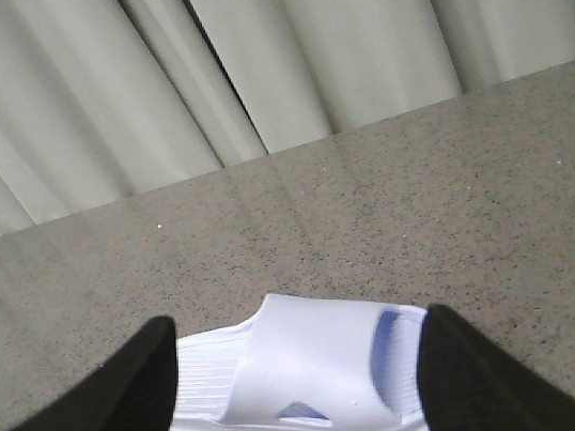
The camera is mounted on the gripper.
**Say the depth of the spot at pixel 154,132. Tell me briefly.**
About 74.2 cm.

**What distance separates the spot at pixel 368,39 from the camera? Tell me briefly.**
Its depth is about 61.9 cm.

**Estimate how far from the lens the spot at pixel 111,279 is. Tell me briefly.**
Maybe 60.6 cm.

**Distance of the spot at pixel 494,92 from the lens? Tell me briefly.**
About 59.4 cm.

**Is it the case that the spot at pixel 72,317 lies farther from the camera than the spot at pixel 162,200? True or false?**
False.

